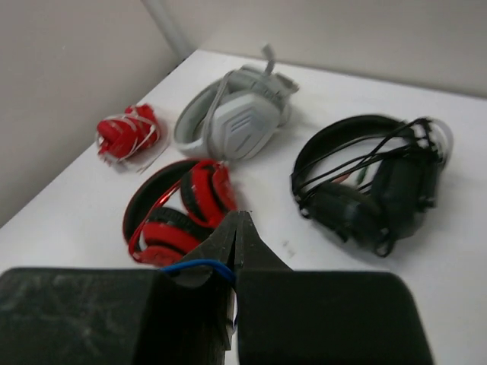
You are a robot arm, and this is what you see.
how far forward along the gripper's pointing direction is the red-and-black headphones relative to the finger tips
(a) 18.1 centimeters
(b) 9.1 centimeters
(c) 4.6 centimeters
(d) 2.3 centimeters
b
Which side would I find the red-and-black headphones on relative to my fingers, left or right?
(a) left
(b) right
a
